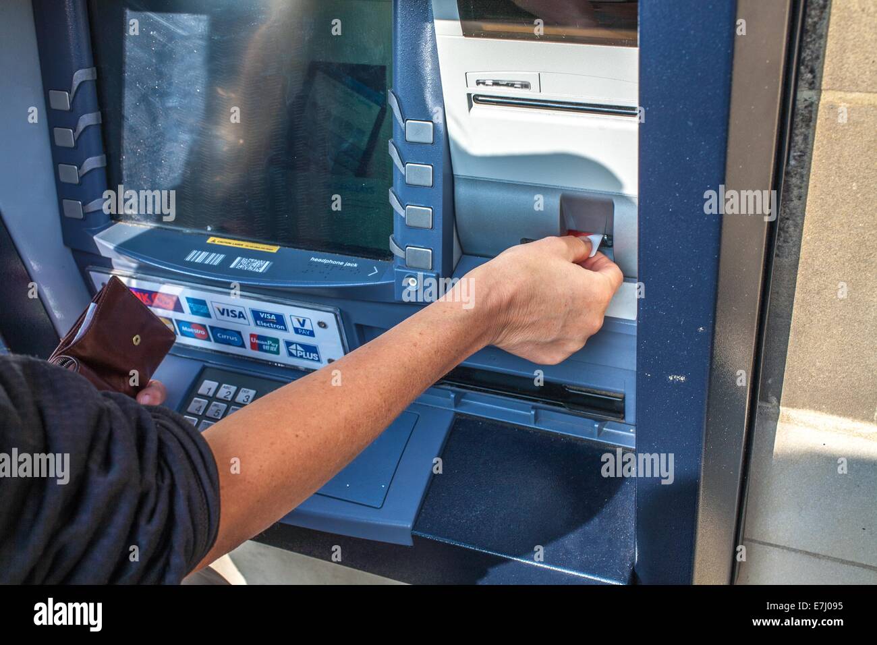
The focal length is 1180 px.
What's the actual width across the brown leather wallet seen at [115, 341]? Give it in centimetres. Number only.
8.9
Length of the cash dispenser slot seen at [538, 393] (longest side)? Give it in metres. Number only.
0.158
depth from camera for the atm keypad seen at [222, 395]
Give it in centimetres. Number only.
112.9
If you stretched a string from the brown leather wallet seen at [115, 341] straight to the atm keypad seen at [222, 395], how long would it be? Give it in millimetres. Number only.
157
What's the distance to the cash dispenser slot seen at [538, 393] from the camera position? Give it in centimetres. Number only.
103.6
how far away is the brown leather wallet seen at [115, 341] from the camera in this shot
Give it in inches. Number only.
39.2
